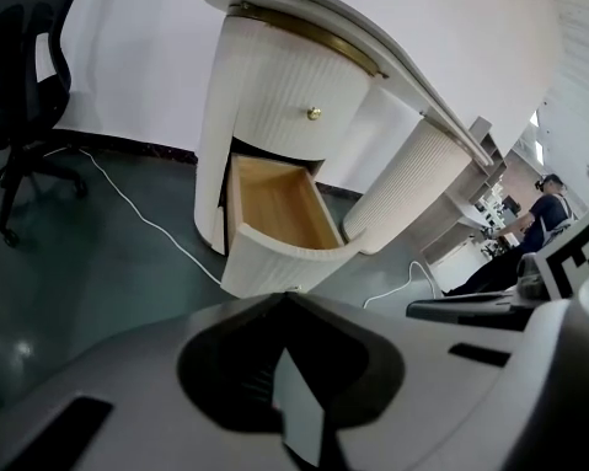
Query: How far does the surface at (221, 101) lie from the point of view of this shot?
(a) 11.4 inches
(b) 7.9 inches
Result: a
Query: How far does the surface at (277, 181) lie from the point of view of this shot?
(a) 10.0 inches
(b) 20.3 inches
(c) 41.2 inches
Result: b
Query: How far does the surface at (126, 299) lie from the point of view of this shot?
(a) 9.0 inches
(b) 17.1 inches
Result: b
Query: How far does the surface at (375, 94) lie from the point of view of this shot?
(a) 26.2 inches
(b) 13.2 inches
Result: a
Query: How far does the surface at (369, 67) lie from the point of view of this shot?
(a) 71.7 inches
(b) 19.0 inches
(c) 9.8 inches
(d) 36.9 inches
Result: c
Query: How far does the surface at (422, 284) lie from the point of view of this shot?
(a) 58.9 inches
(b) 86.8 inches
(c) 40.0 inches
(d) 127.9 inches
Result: c
